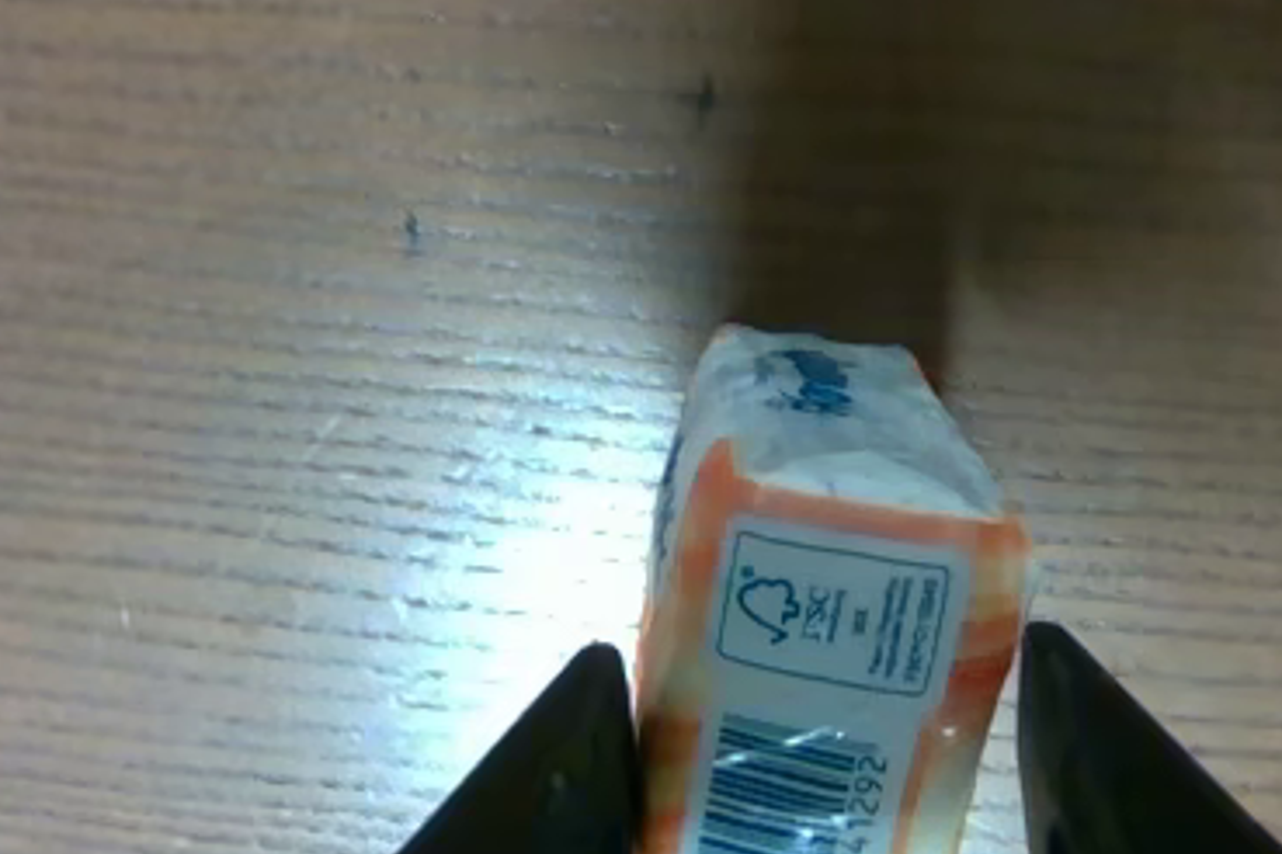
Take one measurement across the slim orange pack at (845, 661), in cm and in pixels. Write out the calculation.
Real span ~ 2.8 cm
Edge pixels: (644, 634), (1002, 683)
Apparent span = sqrt((1002 - 644)**2 + (683 - 634)**2) = 361 px
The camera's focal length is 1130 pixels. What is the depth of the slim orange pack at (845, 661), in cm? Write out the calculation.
Distance = focal length * real span / apparent span = 1130 * 2.8 / 361 = 8.8 cm
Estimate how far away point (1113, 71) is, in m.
0.127
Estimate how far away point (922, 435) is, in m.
0.098
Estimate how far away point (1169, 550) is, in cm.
13.7
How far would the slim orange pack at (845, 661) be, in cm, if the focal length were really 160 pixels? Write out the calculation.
Distance = focal length * real span / apparent span = 160 * 2.8 / 361 = 1.2 cm
